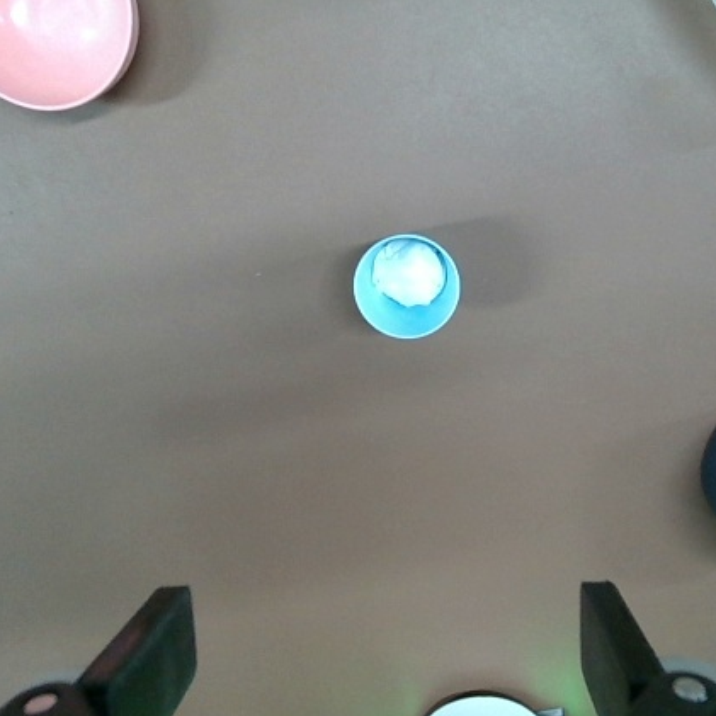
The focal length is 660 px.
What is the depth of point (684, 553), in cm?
64.2
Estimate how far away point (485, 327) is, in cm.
57.0
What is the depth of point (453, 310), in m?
0.537
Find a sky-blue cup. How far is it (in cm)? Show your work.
Pixel: (397, 320)
Edge pixels: (354, 287), (460, 287)
Apparent size = 460 - 354 = 106 px
Physical size ≈ 8.6 cm
Depth = focal length * physical size / apparent size = 660 * 8.6 / 106 = 53.5 cm
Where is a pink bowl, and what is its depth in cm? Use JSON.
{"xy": [38, 19], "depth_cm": 48.1}
